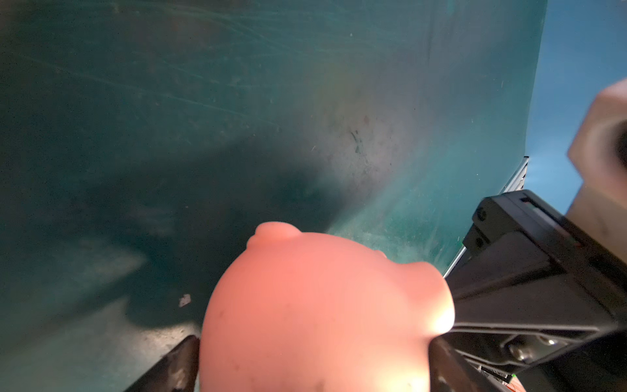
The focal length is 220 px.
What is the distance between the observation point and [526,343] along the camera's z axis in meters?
0.10

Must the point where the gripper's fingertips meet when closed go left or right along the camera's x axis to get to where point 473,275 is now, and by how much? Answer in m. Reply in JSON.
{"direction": "right", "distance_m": 0.090}

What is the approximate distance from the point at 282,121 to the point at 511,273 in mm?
145

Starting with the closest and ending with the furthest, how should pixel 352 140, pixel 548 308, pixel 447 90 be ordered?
pixel 548 308
pixel 352 140
pixel 447 90

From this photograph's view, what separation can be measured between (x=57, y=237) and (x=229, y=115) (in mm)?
81

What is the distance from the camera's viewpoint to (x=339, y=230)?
0.589 ft

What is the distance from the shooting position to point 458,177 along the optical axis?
29.6 centimetres

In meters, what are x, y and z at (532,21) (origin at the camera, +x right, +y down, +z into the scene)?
(0.321, -0.248, 0.318)

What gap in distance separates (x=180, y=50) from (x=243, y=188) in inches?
2.49

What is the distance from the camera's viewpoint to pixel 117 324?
102 millimetres

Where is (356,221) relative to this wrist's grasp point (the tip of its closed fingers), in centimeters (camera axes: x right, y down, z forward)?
(4.0, -3.6, 9.5)

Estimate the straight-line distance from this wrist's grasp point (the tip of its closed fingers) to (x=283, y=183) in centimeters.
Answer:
7.7

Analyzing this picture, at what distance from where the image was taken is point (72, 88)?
0.08m

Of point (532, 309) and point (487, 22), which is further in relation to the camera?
point (487, 22)

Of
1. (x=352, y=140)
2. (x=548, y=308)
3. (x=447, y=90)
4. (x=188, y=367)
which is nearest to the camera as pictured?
(x=188, y=367)

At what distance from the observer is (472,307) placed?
11.2cm

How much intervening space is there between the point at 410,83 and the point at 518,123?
14.25 inches

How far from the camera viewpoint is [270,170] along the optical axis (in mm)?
129

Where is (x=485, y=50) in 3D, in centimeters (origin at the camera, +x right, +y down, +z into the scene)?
(20.4, -16.7, 25.5)

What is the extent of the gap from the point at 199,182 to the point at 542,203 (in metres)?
0.20

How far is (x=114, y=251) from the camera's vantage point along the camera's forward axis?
0.09 meters

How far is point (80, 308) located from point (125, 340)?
0.03 metres

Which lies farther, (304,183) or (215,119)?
(304,183)

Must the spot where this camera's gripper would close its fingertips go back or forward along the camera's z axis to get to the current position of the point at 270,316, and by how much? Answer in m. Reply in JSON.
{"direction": "back", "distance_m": 0.020}

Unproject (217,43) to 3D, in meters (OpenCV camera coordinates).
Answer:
(-0.042, -0.067, 0.098)

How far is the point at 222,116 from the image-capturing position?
10.7cm
